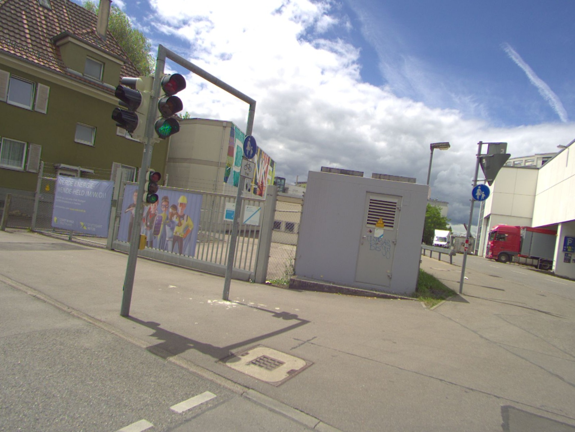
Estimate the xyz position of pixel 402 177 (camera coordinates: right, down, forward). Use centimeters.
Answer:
(296, -95, 902)

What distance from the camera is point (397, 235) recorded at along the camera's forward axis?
8.60 meters

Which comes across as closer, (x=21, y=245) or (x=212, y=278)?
(x=212, y=278)

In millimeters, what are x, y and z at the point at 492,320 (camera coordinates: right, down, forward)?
(3920, 1911, 6577)

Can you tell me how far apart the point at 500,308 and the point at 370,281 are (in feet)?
9.38

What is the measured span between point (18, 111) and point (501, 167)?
19574mm

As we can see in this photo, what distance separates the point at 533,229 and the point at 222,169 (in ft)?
105

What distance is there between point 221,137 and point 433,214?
55957 millimetres

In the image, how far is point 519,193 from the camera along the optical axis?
42036 millimetres

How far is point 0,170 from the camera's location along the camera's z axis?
16030 millimetres

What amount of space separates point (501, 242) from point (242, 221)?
118 feet

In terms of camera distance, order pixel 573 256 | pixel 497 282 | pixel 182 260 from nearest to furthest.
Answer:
pixel 182 260
pixel 497 282
pixel 573 256

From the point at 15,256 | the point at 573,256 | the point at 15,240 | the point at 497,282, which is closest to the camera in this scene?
the point at 15,256

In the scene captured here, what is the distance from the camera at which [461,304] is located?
7627mm

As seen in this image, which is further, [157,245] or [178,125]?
[157,245]

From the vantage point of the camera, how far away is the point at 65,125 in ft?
59.9

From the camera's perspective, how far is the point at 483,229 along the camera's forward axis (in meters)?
50.2

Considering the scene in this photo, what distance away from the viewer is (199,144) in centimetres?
3603

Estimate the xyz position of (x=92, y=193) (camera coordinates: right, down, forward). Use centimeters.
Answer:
(-605, -65, 1130)

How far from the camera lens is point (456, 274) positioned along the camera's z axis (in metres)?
12.9

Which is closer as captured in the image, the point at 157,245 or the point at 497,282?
the point at 157,245

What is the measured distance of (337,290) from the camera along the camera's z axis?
8127 millimetres

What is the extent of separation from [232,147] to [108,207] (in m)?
26.1
